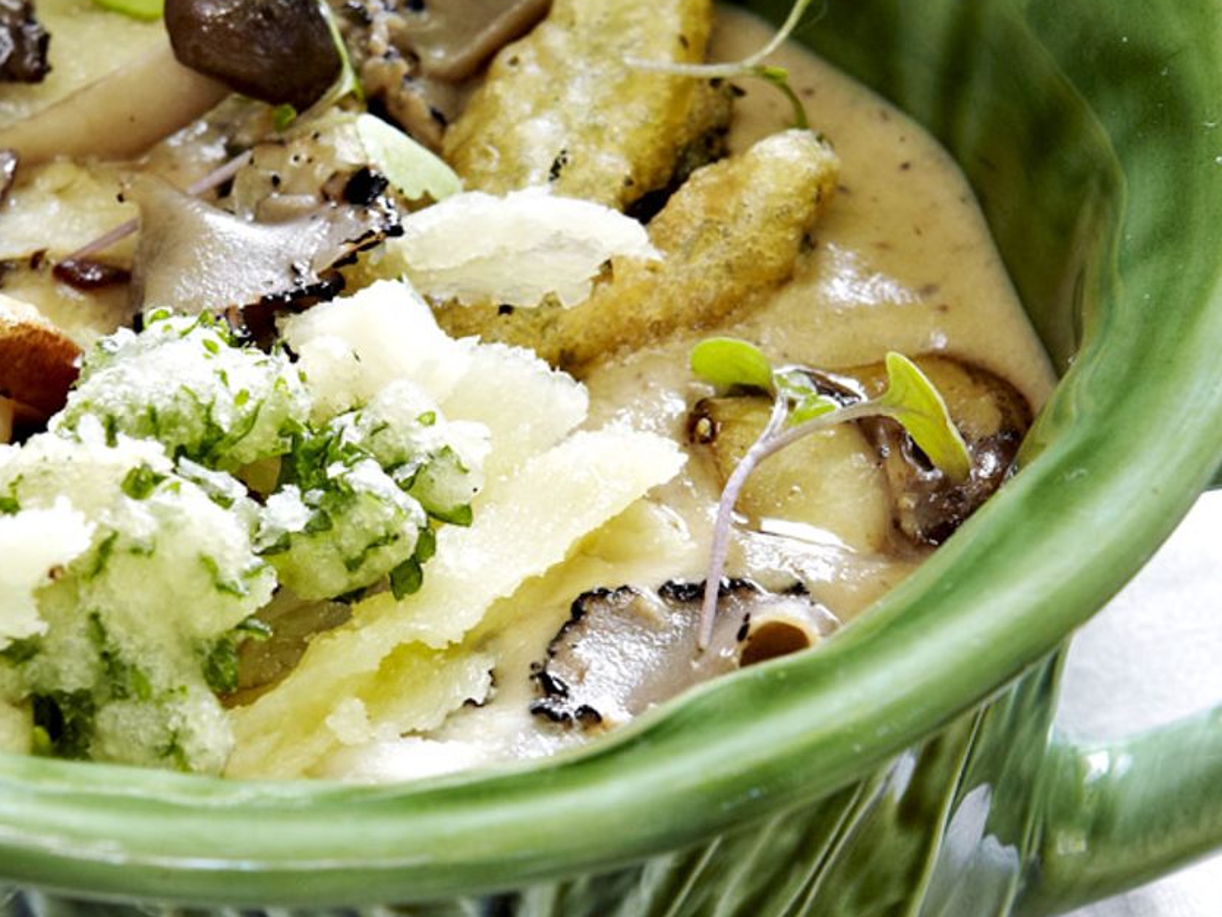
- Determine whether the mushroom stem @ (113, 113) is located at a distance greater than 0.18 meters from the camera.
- Yes
